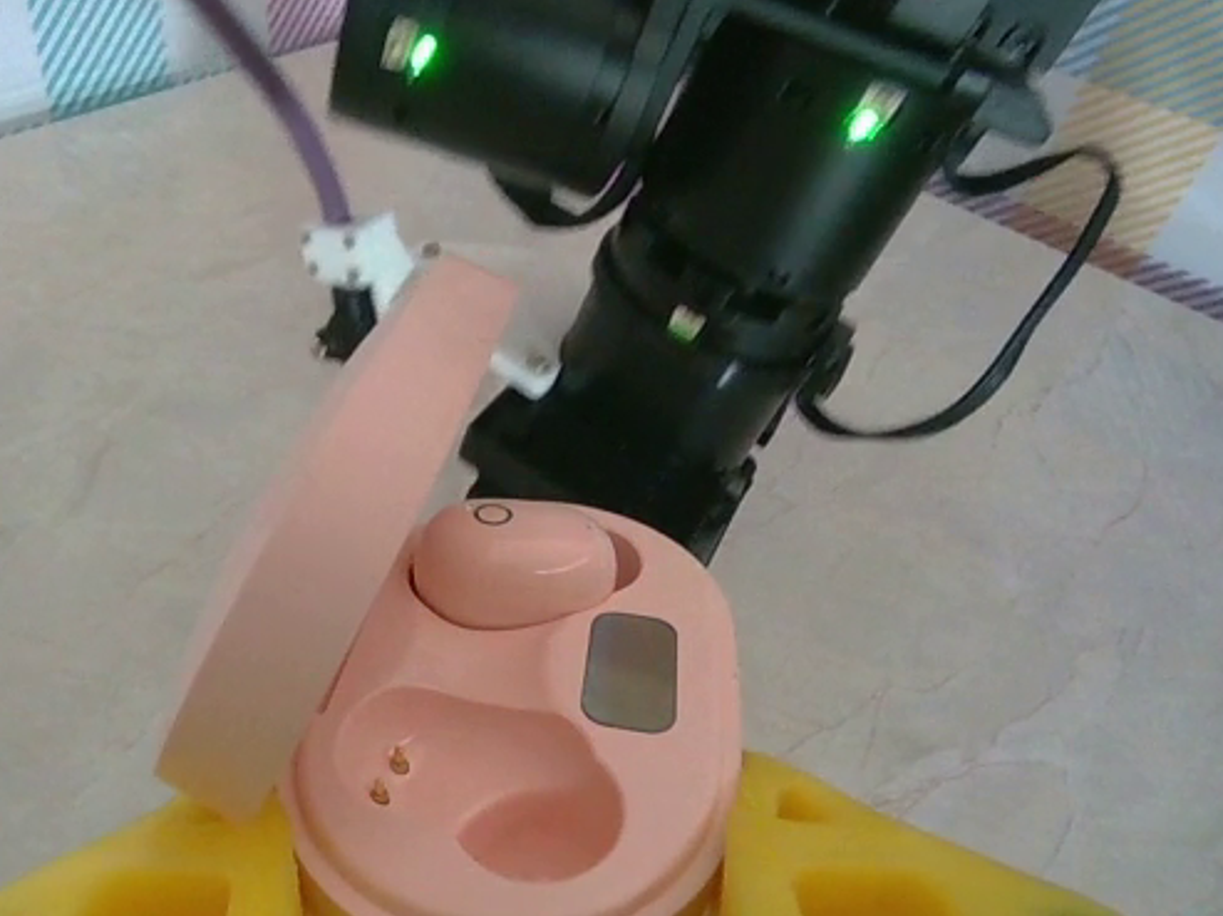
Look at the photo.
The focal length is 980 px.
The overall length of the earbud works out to 2 cm.
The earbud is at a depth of 10 cm.
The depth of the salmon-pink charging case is 9 cm.
